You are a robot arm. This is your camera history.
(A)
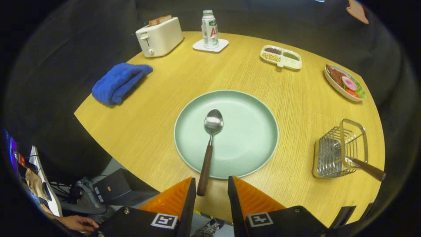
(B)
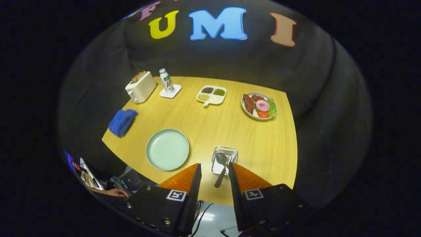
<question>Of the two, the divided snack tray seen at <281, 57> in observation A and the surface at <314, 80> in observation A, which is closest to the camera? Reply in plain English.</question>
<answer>In the comparison between the divided snack tray seen at <281, 57> in observation A and the surface at <314, 80> in observation A, the closer to the camera is the surface at <314, 80> in observation A.</answer>
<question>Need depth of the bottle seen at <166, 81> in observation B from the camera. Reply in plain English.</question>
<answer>The distance from the camera to the bottle seen at <166, 81> in observation B comes out to 55.8 cm.</answer>
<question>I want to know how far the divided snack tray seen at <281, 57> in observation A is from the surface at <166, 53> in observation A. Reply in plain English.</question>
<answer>Between the divided snack tray seen at <281, 57> in observation A and the surface at <166, 53> in observation A, the distance is 44.8 cm.</answer>
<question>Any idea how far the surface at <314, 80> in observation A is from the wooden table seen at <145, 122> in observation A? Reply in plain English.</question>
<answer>A string stretched from the surface at <314, 80> in observation A to the wooden table seen at <145, 122> in observation A would measure 53.2 cm.</answer>
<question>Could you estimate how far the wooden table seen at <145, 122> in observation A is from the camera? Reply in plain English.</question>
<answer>The camera depth at the wooden table seen at <145, 122> in observation A is 31.7 cm.</answer>
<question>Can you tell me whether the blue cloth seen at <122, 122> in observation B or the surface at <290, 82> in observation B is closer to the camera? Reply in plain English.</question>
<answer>Of the blue cloth seen at <122, 122> in observation B and the surface at <290, 82> in observation B, the lower depth value goes to the blue cloth seen at <122, 122> in observation B.</answer>
